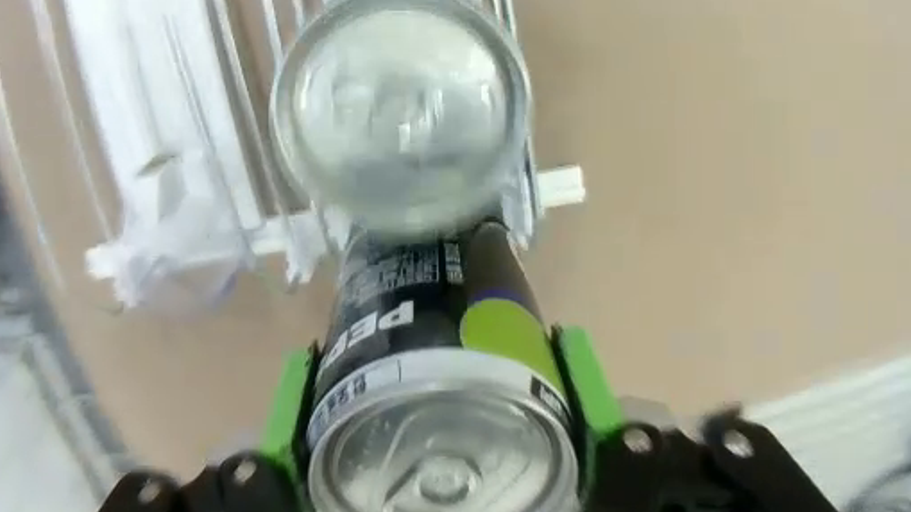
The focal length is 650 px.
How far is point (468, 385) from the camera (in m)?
0.11
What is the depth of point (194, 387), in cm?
34.0
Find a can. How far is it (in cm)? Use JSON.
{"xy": [442, 457], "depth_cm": 11.0}
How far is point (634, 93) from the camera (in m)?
0.28
